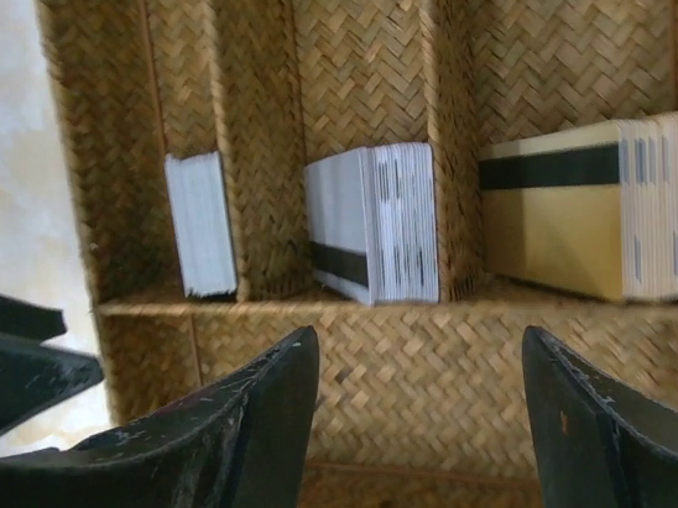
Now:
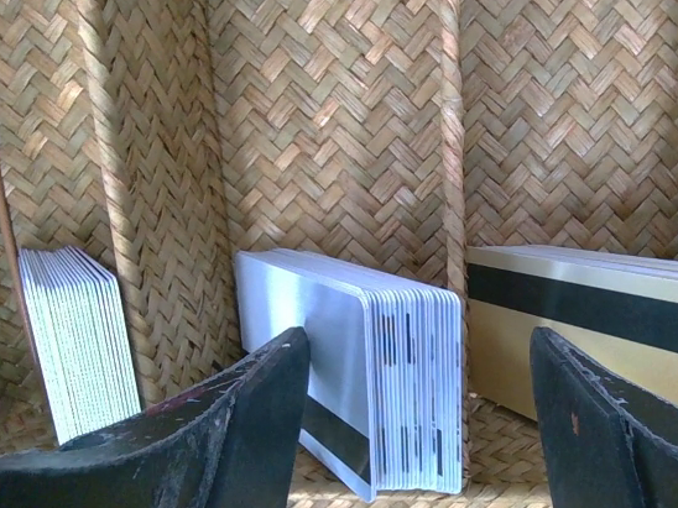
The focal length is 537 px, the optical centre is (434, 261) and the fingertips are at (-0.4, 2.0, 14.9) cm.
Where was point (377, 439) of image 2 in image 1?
[376, 258]
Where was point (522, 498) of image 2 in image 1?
[488, 309]
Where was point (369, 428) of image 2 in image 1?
[370, 247]
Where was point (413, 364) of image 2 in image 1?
[400, 198]
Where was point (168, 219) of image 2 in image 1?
[257, 124]
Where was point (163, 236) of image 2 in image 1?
[253, 135]
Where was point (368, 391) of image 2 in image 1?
[367, 219]
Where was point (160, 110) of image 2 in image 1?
[252, 49]
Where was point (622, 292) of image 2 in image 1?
[564, 150]
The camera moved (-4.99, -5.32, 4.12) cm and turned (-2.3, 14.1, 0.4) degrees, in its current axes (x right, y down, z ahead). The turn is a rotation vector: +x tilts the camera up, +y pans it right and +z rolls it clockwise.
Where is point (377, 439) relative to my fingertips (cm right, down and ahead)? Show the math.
Same point in image 1: (376, 258)
Lens distortion: small
Without the rotation = (376, 258) rotated by (2.3, -14.1, -0.4) degrees = (235, 236)
Shift in y = 236 − 439 = -203 px
Pixels from centre = 236 − 261 = -25 px
Depth = (focal length × move down − pixels from centre × move ahead) / shift = (537 × (-5.32) − (-25) × 4.12) / (-203) = (-2856.84 − (-103)) / (-203) = -2753.84 / (-203) = 13.6 cm
Right of the camera = (x − centre x) × depth / focal length = (377 − 434) × 13.6 / 537 = -1.4 cm
Down from the camera = (y − centre y) × depth / focal length = (439 − 261) × 13.6 / 537 = 4.5 cm
Offset = (right, down, depth) − fingertips = (-1.4, 4.5, 13.6) − (-0.4, 2.0, 14.9) = (-1.0, 2.5, -1.3) cm
Would the fingertips close on that exact spot? maybe
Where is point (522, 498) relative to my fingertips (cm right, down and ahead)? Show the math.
Same point in image 1: (488, 309)
Lens distortion: small
Without the rotation = (488, 309) rotated by (2.3, -14.1, -0.4) degrees = (355, 288)
Shift in y = 288 − 498 = -210 px
Pixels from centre = 288 − 261 = 27 px
Depth = (focal length × move down − pixels from centre × move ahead) / shift = (537 × (-5.32) − 27 × 4.12) / (-210) = (-2856.84 − 111.24) / (-210) = -2968.08 / (-210) = 14.1 cm
Right of the camera = (x − centre x) × depth / focal length = (522 − 434) × 14.1 / 537 = 2.3 cm
Down from the camera = (y − centre y) × depth / focal length = (498 − 261) × 14.1 / 537 = 6.2 cm
Offset = (right, down, depth) − fingertips = (2.3, 6.2, 14.1) − (-0.4, 2.0, 14.9) = (2.7, 4.2, -0.8) cm
Would the fingertips close on that exact spot? no
